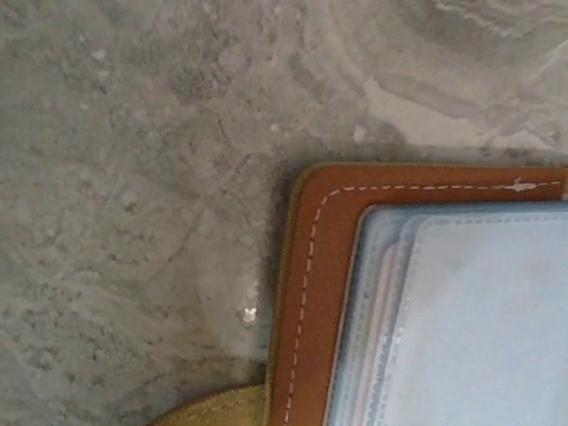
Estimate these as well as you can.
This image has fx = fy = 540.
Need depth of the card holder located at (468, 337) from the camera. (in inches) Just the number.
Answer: 4.0
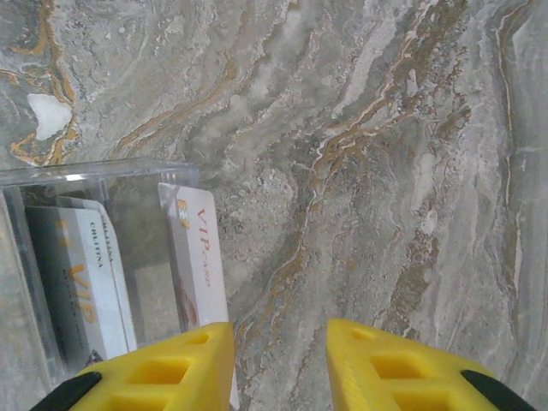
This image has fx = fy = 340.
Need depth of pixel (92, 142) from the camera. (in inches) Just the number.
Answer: 6.6
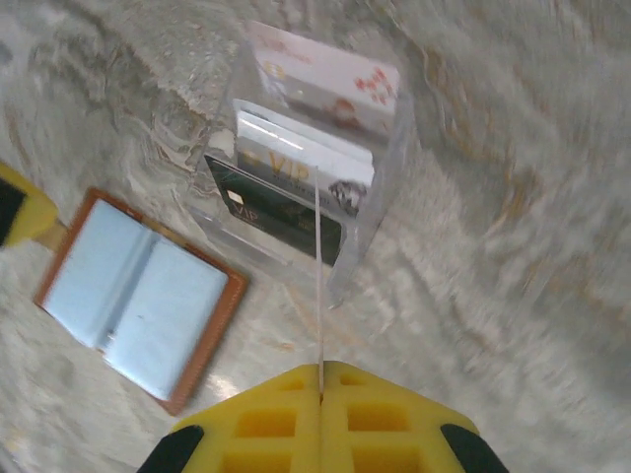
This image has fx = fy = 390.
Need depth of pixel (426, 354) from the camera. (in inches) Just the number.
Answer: 8.9
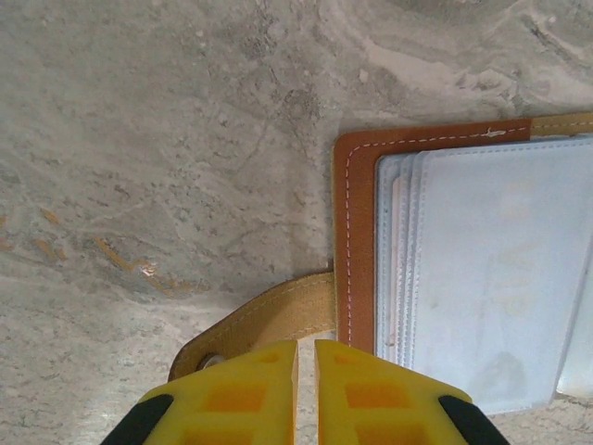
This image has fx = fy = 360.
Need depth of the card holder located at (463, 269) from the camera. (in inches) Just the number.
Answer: 4.2
